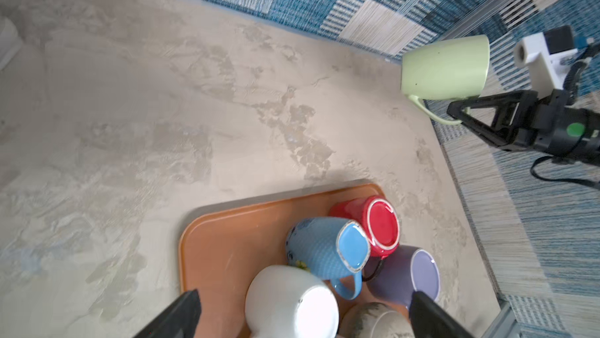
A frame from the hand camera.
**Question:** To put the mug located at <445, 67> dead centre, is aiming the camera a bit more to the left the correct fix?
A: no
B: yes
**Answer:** A

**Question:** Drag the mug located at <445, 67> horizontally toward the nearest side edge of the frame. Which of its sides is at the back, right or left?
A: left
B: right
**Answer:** A

